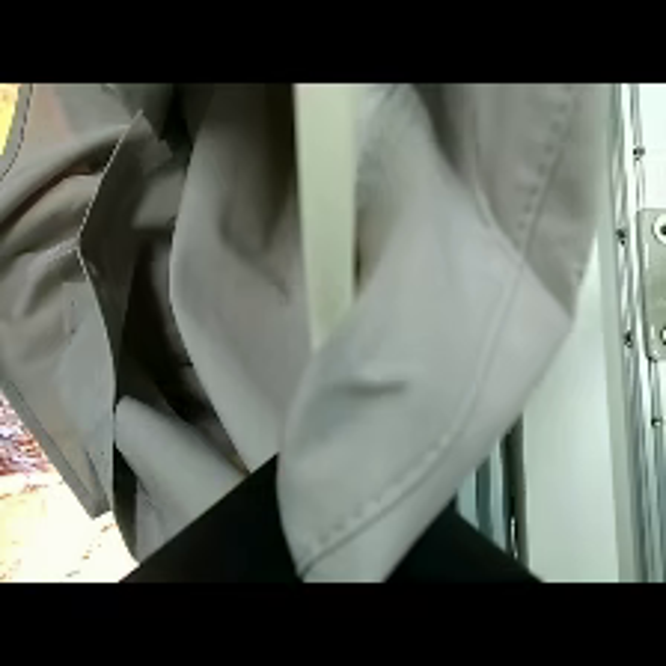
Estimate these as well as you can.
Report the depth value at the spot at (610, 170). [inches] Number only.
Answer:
18.7
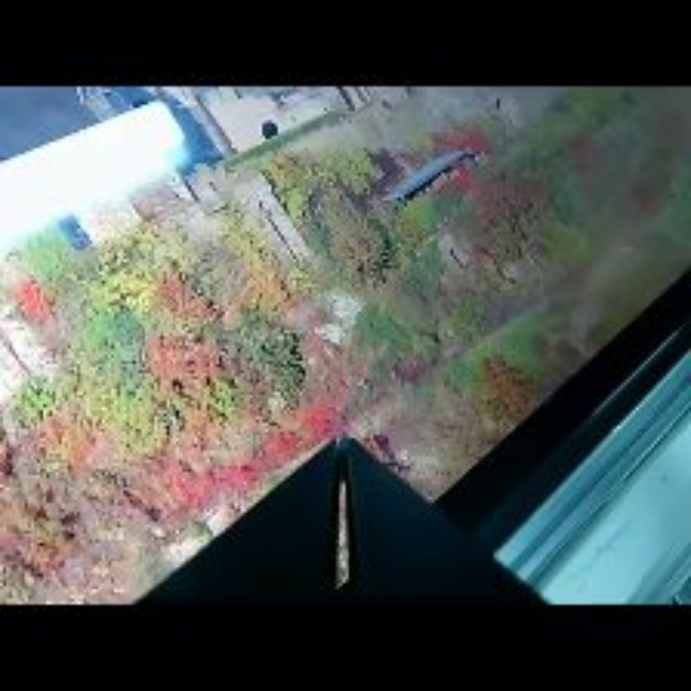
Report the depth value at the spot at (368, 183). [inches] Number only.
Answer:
22.3
